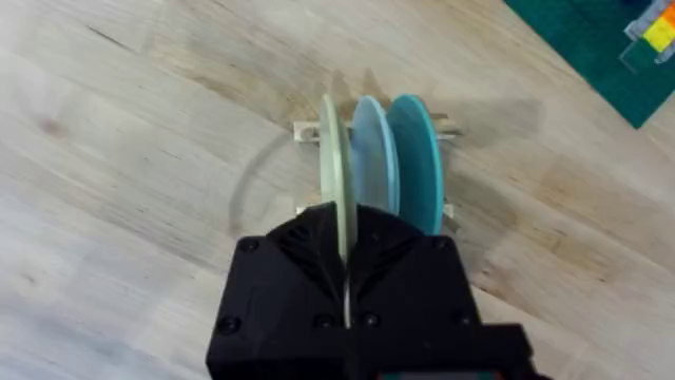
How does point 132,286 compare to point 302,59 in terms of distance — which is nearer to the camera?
point 302,59

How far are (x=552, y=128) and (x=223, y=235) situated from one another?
0.942 ft

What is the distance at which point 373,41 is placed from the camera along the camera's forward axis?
305mm

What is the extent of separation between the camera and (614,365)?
351 mm

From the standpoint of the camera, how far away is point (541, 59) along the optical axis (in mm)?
310

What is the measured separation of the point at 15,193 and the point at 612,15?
1.636ft

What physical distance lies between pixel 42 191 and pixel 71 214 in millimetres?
29

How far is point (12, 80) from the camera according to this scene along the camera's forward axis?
300 millimetres

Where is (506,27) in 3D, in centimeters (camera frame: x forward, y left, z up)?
(30.6, -13.0, 12.4)

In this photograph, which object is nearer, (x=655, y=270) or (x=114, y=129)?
(x=114, y=129)

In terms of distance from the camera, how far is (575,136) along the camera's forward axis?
0.320 m

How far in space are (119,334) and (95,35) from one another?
0.246 metres

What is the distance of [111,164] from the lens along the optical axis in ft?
1.022

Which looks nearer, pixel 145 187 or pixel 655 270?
pixel 145 187

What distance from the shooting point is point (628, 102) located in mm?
316

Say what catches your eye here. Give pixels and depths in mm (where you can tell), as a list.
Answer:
- light blue plate (371, 148)
- dish rack (307, 131): 296 mm
- deeper teal plate (419, 158): 218 mm
- pale yellow plate (331, 158)

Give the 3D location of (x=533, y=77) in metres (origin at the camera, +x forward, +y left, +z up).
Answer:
(0.312, -0.154, 0.087)

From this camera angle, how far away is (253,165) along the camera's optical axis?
0.315 m
